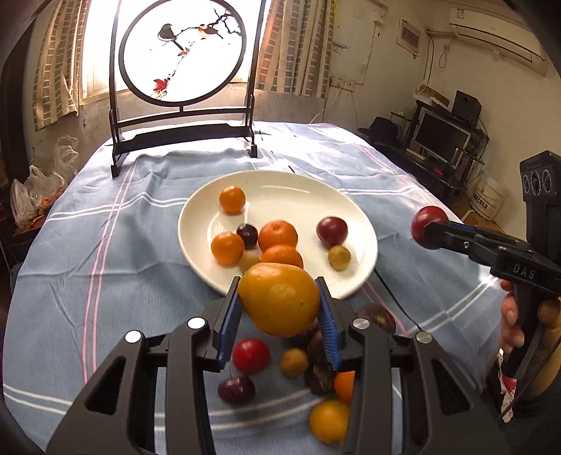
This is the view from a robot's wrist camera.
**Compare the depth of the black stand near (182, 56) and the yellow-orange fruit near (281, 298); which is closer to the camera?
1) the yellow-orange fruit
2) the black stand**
1)

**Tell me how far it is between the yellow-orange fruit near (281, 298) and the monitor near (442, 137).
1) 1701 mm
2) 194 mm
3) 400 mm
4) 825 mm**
1)

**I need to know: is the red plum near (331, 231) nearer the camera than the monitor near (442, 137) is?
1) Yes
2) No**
1)

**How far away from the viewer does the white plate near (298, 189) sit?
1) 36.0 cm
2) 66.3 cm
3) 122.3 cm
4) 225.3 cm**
1)

